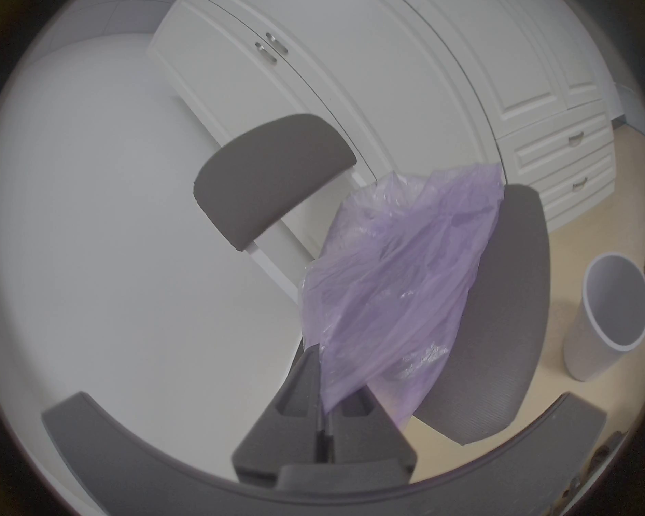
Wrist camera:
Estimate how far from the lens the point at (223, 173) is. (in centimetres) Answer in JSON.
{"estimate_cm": 30.1}
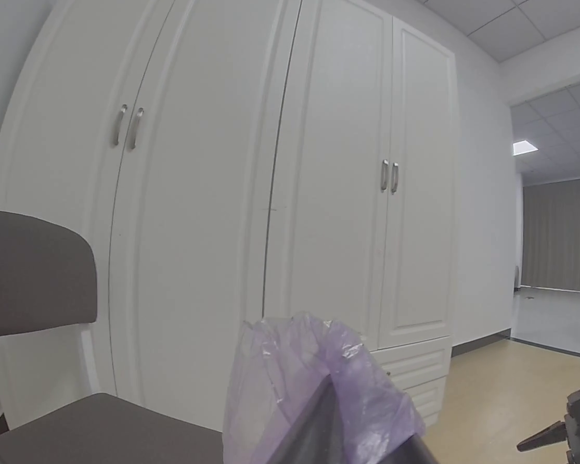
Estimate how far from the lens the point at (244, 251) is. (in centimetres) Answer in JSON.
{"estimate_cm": 72.4}
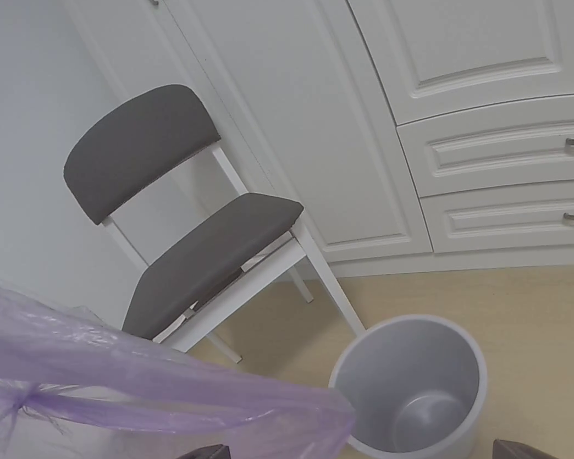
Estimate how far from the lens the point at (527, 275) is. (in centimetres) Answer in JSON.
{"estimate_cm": 57.5}
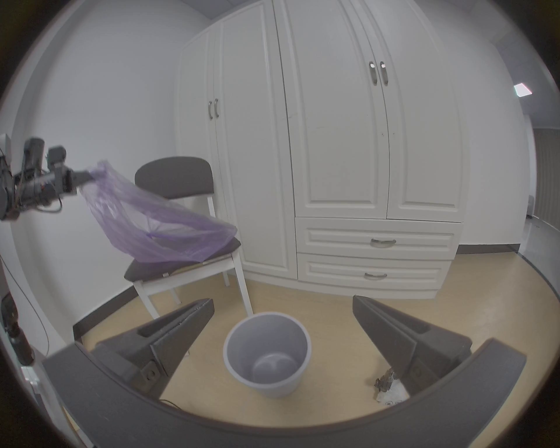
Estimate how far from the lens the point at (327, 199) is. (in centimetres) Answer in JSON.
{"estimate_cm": 61.9}
